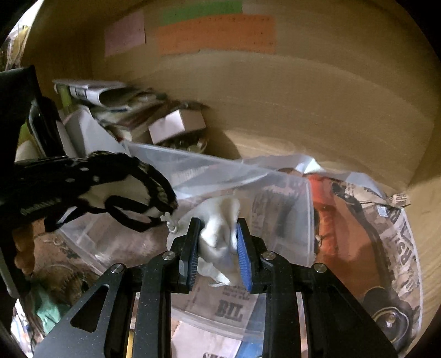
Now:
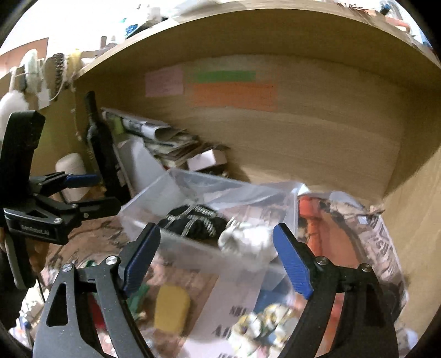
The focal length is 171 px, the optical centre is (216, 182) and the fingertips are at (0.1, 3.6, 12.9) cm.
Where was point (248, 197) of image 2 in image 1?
[233, 177]
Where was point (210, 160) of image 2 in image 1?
[178, 125]
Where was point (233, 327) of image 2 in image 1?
out of view
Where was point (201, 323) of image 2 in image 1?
out of view
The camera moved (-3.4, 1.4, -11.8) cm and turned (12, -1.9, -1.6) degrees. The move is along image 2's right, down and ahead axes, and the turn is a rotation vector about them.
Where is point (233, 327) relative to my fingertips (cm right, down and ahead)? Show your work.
Match in image 1: out of view, so can't triangulate
Depth by eye ≈ 13.9 cm
Right of the camera ≈ 1.9 cm
Down from the camera ≈ 16.3 cm
From the fingertips = (right, down, depth) - fingertips = (1.9, 16.3, 13.9) - (0.1, 3.6, 12.9) = (1.8, 12.7, 1.0) cm
Between the fingers? no
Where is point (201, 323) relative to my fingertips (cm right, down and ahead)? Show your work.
Match in image 1: out of view, so can't triangulate
Depth by eye ≈ 15.7 cm
Right of the camera ≈ -1.9 cm
Down from the camera ≈ 17.6 cm
From the fingertips = (right, down, depth) - fingertips = (-1.9, 17.6, 15.7) - (0.1, 3.6, 12.9) = (-2.0, 14.0, 2.8) cm
Between the fingers? no
